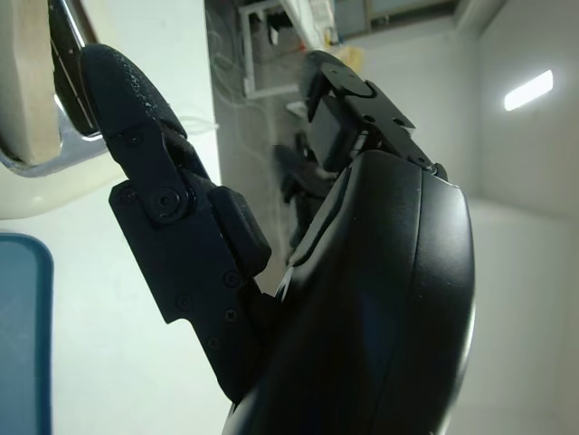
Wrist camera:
- Need the closer of the spot at 115,227 and the spot at 529,260 to the camera.
- The spot at 115,227
- At what distance from the camera does the spot at 574,111 appear?
- ~2.65 m
- Quick one: depth of the spot at 503,187?
- ~3.60 m
- Distance of the spot at 574,111 relative to the spot at 436,150?
- ~1.46 m
- What is the range offset of the spot at 436,150 behind the spot at 512,386?
- ~0.99 m
- Range to the spot at 550,51?
- ~2.86 m
